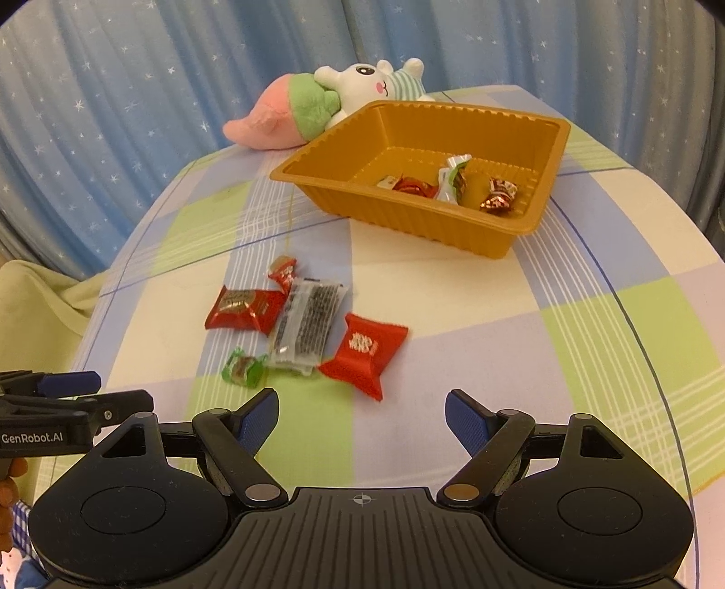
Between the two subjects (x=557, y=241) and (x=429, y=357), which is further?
(x=557, y=241)

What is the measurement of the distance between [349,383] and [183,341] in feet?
0.626

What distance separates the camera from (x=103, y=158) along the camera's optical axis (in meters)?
0.675

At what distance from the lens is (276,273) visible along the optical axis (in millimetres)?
316

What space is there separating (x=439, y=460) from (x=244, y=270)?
28.1cm

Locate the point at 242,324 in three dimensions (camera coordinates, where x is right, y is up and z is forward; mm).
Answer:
(-105, -10, 288)

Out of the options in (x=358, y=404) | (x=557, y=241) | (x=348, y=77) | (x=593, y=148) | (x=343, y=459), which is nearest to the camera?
(x=343, y=459)

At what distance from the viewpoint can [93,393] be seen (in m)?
0.204

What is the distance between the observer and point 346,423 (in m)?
0.222

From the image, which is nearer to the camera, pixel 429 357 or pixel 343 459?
pixel 343 459

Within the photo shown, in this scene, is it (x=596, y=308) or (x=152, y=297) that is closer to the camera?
(x=596, y=308)

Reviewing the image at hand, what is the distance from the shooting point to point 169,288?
1.251 feet

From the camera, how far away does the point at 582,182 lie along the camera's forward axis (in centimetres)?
31.2

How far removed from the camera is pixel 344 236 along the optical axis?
34.8cm

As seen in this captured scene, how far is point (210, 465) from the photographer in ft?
0.235

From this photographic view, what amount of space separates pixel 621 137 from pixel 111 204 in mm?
1514

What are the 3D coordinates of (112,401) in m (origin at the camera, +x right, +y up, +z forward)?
(-0.145, -0.051, 0.155)

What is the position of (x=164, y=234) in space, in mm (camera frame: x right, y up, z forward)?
(-323, 131, 481)

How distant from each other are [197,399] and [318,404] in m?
0.116

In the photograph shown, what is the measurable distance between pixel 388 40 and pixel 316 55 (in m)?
0.171

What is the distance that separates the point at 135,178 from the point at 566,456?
3.548 ft

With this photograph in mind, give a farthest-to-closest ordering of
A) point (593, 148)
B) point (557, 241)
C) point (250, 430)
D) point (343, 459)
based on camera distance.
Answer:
1. point (593, 148)
2. point (557, 241)
3. point (343, 459)
4. point (250, 430)

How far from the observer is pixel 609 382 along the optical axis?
183 mm
